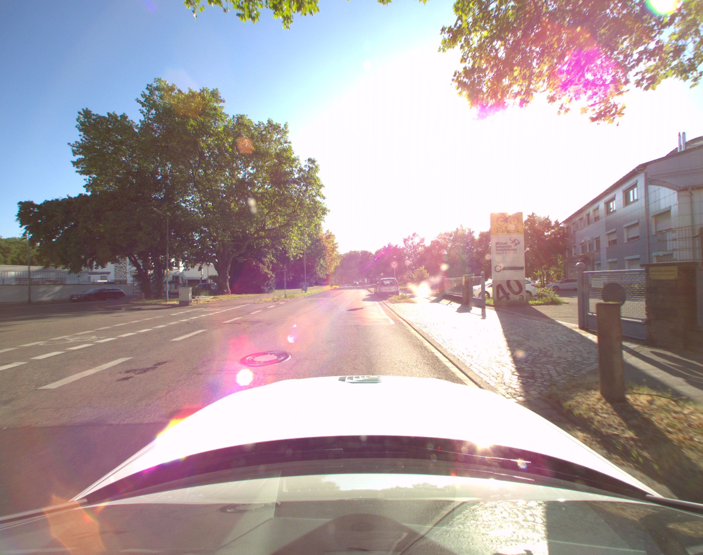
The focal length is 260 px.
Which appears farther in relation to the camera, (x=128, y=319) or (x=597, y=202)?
(x=597, y=202)

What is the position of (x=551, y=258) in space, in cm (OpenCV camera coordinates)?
(3275, -284, 4420)

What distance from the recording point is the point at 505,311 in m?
10.9

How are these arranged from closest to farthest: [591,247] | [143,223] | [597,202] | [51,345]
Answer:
[51,345]
[143,223]
[597,202]
[591,247]

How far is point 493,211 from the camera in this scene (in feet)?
48.3

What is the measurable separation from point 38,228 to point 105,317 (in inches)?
572

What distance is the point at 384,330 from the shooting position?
7.71 m

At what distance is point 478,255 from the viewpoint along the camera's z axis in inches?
1835

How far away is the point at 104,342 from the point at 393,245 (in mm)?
73875

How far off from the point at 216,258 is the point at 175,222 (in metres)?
9.32

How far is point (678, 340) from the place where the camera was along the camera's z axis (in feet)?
15.7

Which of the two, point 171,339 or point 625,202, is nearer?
point 171,339

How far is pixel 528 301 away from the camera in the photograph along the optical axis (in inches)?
534

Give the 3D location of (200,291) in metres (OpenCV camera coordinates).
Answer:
(-16.62, 1.65, 27.97)

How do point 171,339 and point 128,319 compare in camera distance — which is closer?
point 171,339

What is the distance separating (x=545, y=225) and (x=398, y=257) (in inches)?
1545

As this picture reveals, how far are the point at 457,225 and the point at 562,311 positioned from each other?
1691 inches

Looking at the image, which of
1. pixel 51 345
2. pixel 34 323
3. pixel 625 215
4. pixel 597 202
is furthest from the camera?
pixel 597 202

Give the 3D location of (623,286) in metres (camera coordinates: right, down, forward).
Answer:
(6.10, 0.23, 6.01)

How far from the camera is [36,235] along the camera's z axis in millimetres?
20842

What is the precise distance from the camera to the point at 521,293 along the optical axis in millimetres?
14535

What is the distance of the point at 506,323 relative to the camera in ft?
26.0

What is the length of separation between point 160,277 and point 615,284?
3022cm
